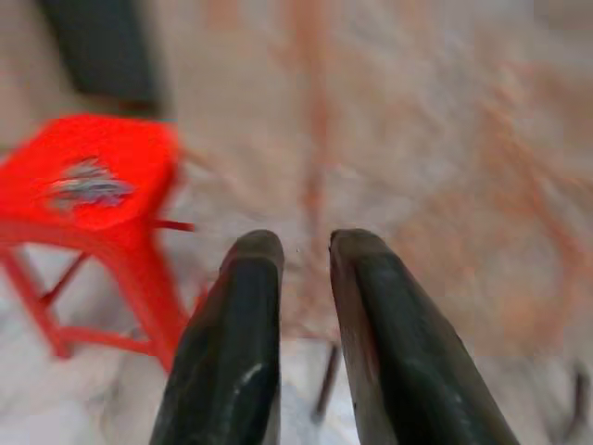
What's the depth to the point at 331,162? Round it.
38 centimetres
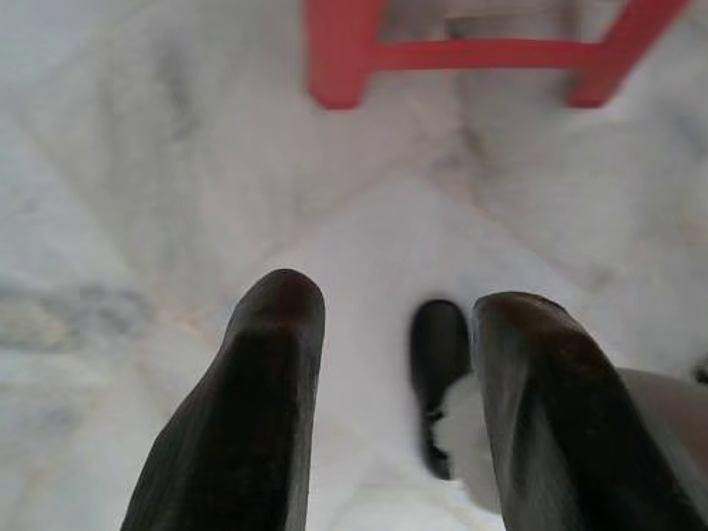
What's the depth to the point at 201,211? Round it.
66 centimetres
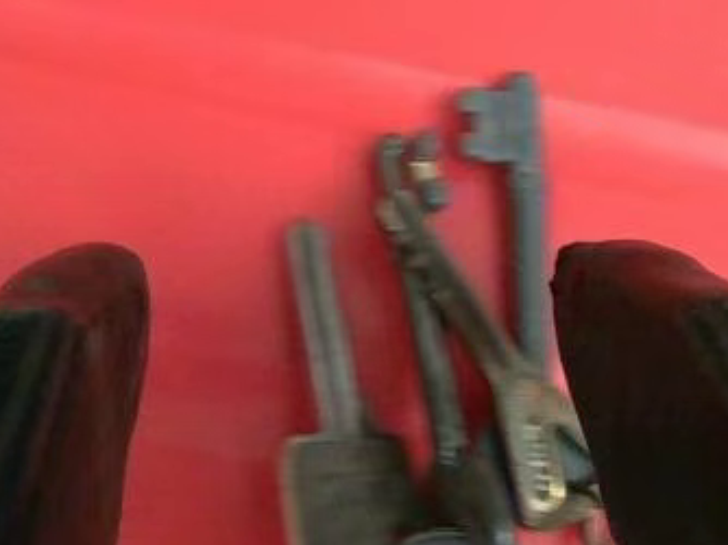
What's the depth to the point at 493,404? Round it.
12 centimetres
